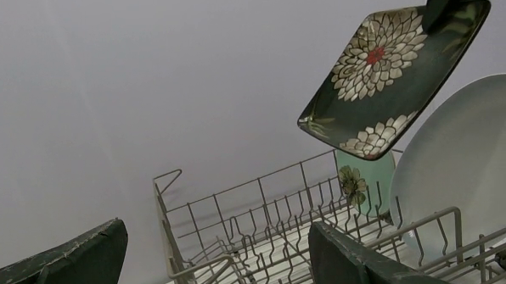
Q1. Ignoring left-right and up-down, how far ahead of the fingers along the approach axis is the black floral square plate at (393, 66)? [centimeters]
A1. 29.9 centimeters from the fingertips.

Q2. How far should you strafe to line up with the black floral square plate? [centimeters]
A2. For the black floral square plate: 20.9 centimeters right.

